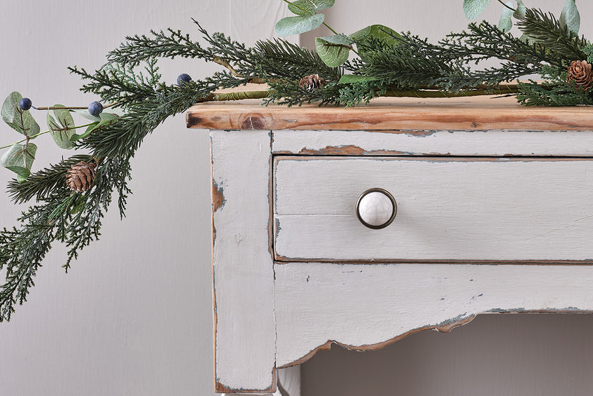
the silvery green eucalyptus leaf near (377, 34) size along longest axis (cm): 4.5
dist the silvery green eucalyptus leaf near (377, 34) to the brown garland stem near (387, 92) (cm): 5.5
